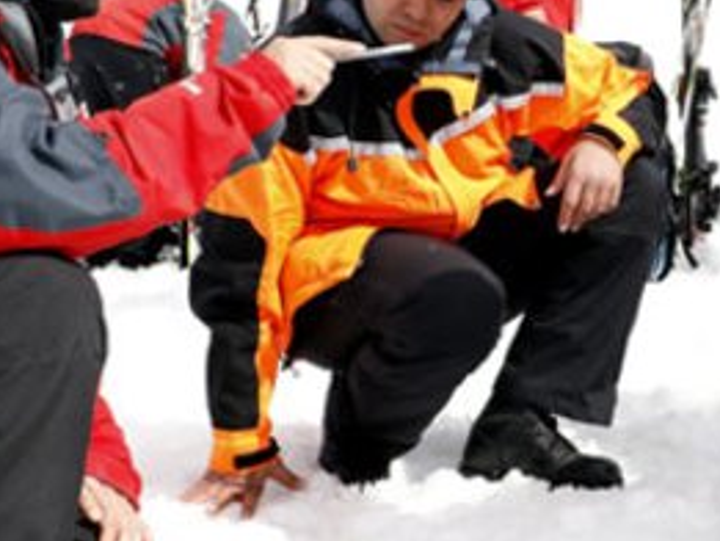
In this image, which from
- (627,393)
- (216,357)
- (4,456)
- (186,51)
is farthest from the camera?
(186,51)

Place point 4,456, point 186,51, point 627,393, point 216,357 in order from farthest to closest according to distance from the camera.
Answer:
point 186,51
point 627,393
point 216,357
point 4,456

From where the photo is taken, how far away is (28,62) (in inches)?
80.4

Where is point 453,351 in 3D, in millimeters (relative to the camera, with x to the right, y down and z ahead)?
(195, 167, 2793)

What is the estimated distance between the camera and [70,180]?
5.86 feet

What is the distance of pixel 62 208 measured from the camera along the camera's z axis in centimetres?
178

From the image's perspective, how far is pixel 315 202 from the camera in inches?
115

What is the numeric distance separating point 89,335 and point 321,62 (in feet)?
1.73

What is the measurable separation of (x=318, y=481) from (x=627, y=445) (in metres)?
0.69

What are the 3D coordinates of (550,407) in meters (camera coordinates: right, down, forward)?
(0.41, 0.29, 2.87)

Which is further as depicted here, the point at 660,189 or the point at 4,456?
the point at 660,189

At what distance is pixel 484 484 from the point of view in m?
2.81

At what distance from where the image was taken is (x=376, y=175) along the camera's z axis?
2.87m

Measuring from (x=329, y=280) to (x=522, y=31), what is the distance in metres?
0.71

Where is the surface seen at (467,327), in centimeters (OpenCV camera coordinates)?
(22, 12, 277)

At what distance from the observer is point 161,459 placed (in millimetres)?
3240

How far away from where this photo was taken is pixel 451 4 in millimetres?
2838

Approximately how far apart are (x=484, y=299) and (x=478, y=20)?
63 cm

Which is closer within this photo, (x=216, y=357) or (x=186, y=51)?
(x=216, y=357)

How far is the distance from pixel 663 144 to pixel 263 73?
168 centimetres

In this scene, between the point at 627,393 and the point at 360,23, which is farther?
the point at 627,393

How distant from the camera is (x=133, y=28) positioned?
700 cm

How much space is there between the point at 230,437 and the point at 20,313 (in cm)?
104
